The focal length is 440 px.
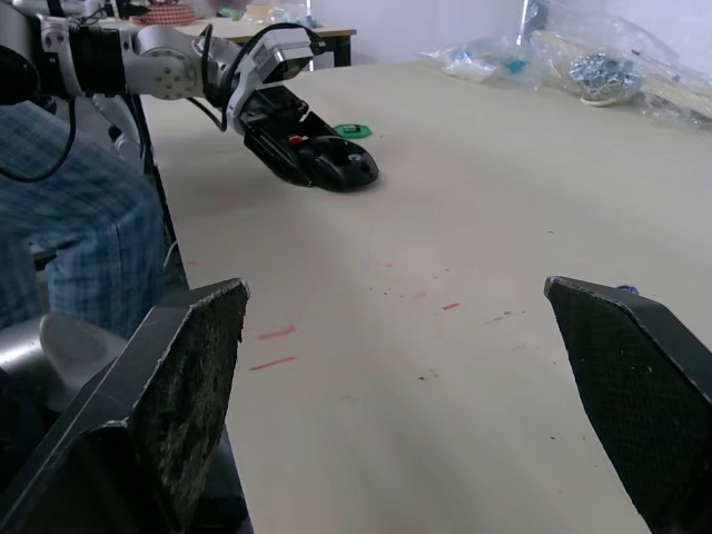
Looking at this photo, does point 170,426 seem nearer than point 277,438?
Yes

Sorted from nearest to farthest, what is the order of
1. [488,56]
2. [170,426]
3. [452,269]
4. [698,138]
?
[170,426]
[452,269]
[698,138]
[488,56]

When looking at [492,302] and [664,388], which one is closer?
[664,388]

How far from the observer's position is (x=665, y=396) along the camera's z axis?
0.07 metres

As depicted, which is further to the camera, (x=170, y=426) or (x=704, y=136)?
(x=704, y=136)

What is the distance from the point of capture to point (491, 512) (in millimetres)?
157

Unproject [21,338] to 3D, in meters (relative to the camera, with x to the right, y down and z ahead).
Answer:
(-0.283, 0.066, 0.366)

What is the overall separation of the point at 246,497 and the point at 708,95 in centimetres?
70.9

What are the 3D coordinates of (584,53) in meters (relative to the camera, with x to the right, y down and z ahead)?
(0.366, -0.330, 0.687)

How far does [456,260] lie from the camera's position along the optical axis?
0.30m

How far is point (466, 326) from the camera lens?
0.25 metres

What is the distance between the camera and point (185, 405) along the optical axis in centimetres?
6.8

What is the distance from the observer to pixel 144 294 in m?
0.76

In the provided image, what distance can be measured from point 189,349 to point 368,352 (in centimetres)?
16.8

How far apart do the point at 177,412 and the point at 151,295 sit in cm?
78.6

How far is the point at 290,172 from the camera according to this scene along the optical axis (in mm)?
398

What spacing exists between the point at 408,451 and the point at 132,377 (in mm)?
147

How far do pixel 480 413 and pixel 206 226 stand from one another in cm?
24.6

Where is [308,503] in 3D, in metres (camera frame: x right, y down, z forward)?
(-0.017, 0.091, 0.162)

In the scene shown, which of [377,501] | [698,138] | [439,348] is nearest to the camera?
[377,501]

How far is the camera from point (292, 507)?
0.16 metres

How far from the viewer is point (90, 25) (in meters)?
0.38

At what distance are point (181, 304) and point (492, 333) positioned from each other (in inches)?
7.95
